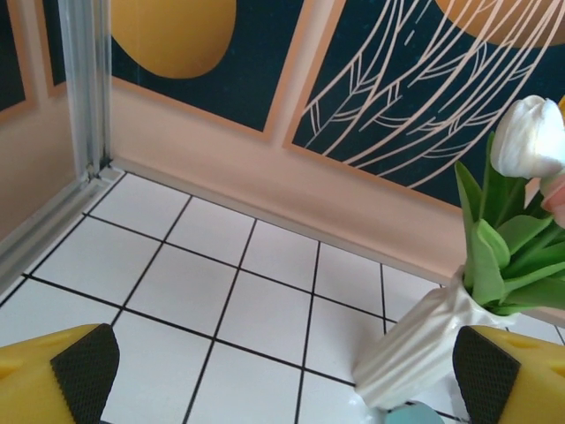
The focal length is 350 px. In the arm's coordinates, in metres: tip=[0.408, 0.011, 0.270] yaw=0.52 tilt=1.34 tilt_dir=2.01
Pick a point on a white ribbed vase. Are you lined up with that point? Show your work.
White ribbed vase: pixel (409, 359)
Where the gripper would land, going straight down: below the image
Offset right in the image ≈ 0.168 m
Offset up in the image ≈ 0.098 m
Image right, in the arm's axes = (cos(yaw), sin(yaw)) = (cos(0.52), sin(0.52)) = (0.868, 0.497)
Image up, in the arm's axes = (-sin(yaw), cos(yaw)) = (-0.497, 0.868)
Move = offset right × image right + offset up × image up = 0.168 × (0.868, 0.497) + 0.098 × (-0.497, 0.868) = (0.097, 0.169) m
Target = tip + move = (0.408, 0.011) + (0.097, 0.169) = (0.505, 0.180) m
Distance to move = √(0.097² + 0.169²) = 0.195 m
Lined up (within 0.02 m)? 0.195 ≥ 0.02, so no
